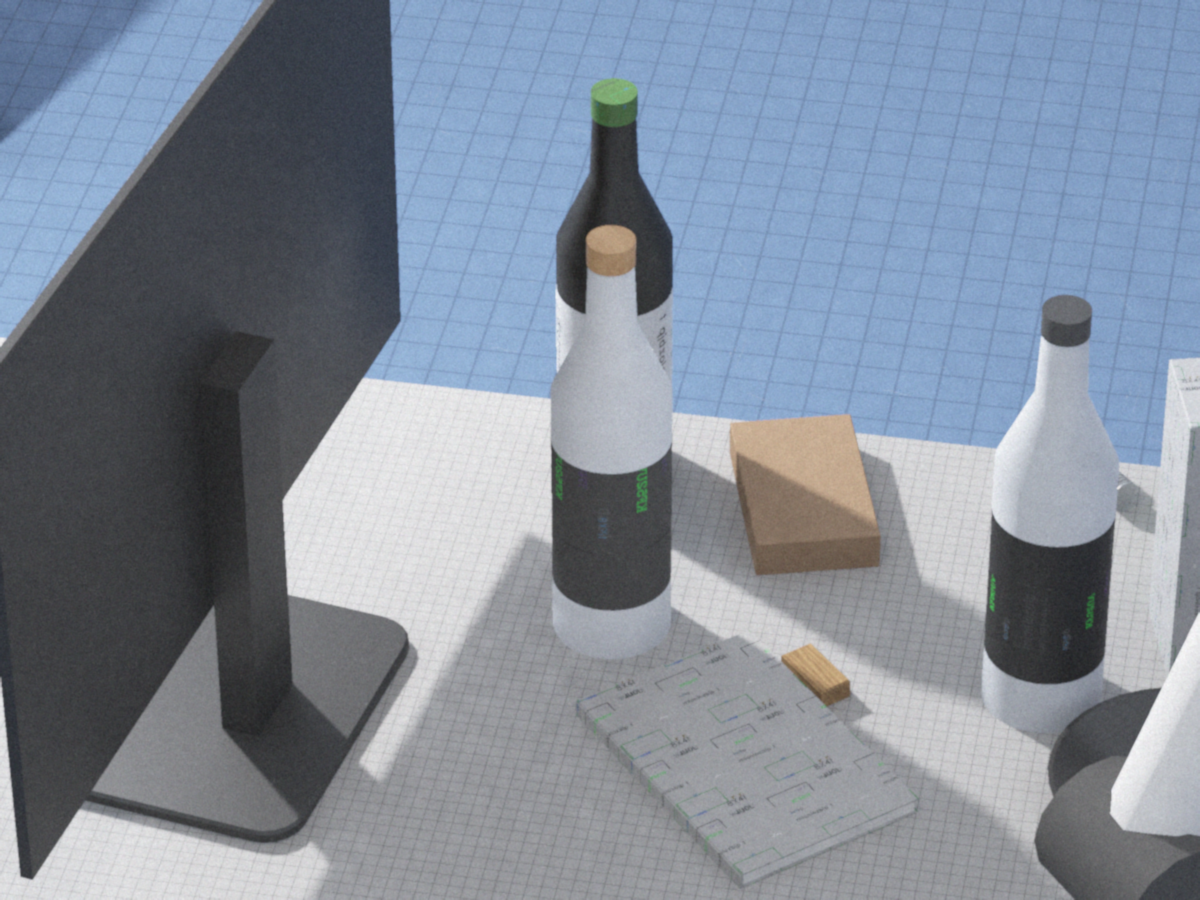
Input: How far is the book near x=746, y=758 to the bottle near x=611, y=469 (feet)?
Output: 0.6 feet
Input: Is the spot at x=215, y=183 less than 20 feet from the camera?
Output: Yes.
Input: Find the real distance, not the image one, between the box near x=804, y=495 and the spot at x=215, y=183. Answer in feet.
Output: About 1.8 feet apart.
Input: Tell me the distance from the camera to the bottle near x=611, y=469. Answer in feet.
Output: Maybe 10.2 feet.
Input: Work out how far the box near x=804, y=495 is from the camera's viewpoint. Answer in feet.
Output: It's about 10.8 feet away.
